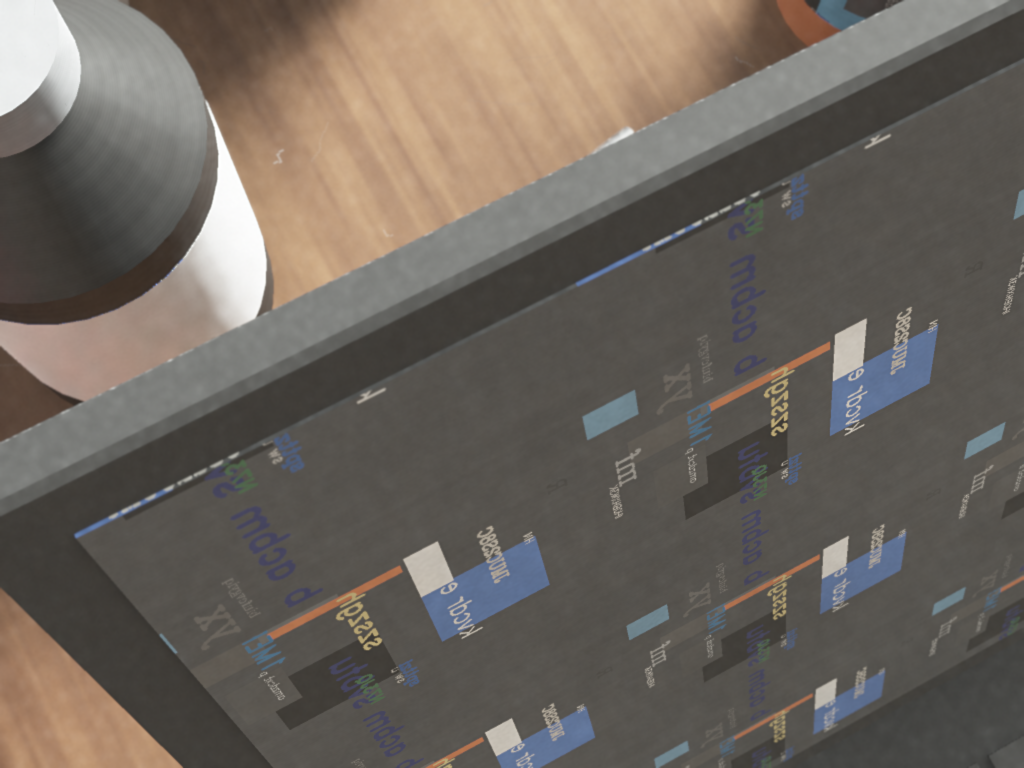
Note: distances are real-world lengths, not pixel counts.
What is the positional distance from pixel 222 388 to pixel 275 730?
0.231ft

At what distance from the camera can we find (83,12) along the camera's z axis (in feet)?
0.877

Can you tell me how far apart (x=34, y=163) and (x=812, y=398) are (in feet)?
0.444

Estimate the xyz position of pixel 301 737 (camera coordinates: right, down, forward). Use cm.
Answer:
(-2.8, 4.8, 20.4)

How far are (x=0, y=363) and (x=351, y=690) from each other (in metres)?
0.190

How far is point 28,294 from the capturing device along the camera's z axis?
0.874 ft

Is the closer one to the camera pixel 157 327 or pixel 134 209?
pixel 134 209

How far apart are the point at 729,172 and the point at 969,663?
8.08 inches

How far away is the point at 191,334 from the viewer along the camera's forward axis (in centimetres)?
31.4

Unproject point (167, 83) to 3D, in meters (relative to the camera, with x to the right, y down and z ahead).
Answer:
(-0.062, -0.054, 0.271)

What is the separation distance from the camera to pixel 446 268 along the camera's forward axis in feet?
0.487

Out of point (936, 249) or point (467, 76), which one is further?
point (467, 76)

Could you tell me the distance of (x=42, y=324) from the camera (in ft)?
0.918

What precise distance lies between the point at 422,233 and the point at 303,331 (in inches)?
8.72

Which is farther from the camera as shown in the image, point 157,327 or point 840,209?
point 157,327

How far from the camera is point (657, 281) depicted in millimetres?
162

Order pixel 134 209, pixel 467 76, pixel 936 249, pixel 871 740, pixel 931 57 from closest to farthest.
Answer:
pixel 931 57, pixel 936 249, pixel 134 209, pixel 871 740, pixel 467 76

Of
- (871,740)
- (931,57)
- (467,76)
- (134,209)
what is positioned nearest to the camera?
(931,57)

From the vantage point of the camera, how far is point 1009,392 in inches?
8.95

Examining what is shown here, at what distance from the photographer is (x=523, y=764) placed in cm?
24.9

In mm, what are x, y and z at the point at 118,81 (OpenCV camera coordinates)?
(-68, -52, 261)

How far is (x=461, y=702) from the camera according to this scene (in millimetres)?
219

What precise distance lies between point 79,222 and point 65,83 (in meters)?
0.026
